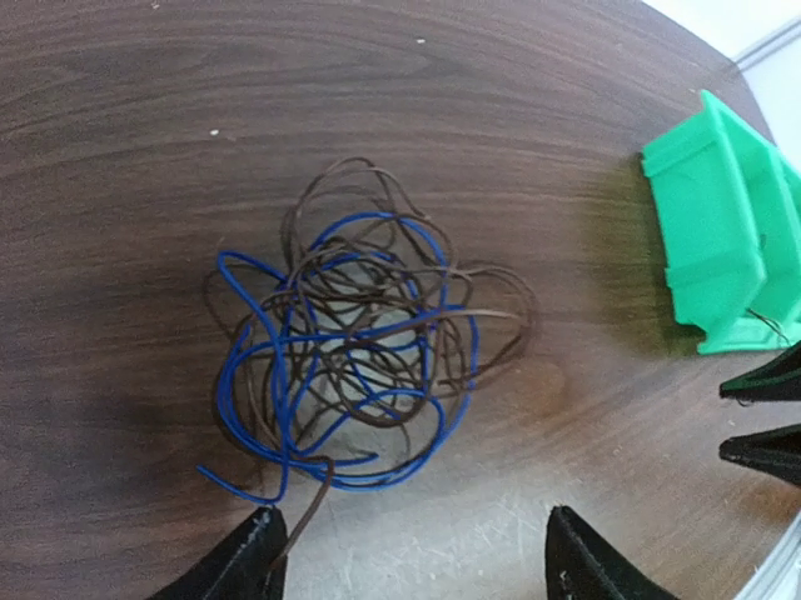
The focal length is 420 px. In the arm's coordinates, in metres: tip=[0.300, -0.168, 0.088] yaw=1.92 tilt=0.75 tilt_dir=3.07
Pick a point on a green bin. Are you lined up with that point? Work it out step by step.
Green bin: pixel (727, 190)
Going straight down, the gripper lands at: (346, 480)
Gap right in the image ≈ 0.223 m
Gap up in the image ≈ 0.160 m
Image right, in the arm's axes = (cos(yaw), sin(yaw)) = (cos(1.92), sin(1.92)) = (-0.342, 0.940)
Image up, in the arm's axes = (-sin(yaw), cos(yaw)) = (-0.940, -0.342)
Move = gap right × image right + gap up × image up = 0.223 × (-0.342, 0.940) + 0.160 × (-0.940, -0.342) = (-0.227, 0.155) m
Target = tip + move = (0.300, -0.168) + (-0.227, 0.155) = (0.073, -0.013) m
Distance to move = √((-0.227)² + 0.155²) = 0.275 m
Lined up (within 0.02 m)? 0.275 ≥ 0.02, so no
